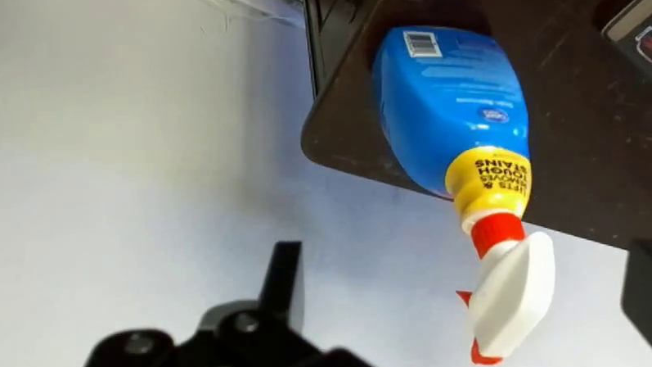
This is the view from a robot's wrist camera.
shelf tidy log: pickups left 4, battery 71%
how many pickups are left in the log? there are 4 pickups left.
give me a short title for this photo blue spray bottle hanging over the edge
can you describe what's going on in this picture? a blue bottle with a yellow neck label and a red and white trigger top is lying on a dark brown surface, with its top sticking out past the edge. the background is a plain pale surface, and blurry black gripper parts show at the bottom left and right edge. part of another object is just visible in the top right corner.
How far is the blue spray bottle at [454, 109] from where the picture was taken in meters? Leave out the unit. 0.421
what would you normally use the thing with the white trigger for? it's normally used for spraying cleaner onto stains.
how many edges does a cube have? a cube has 12 edges.
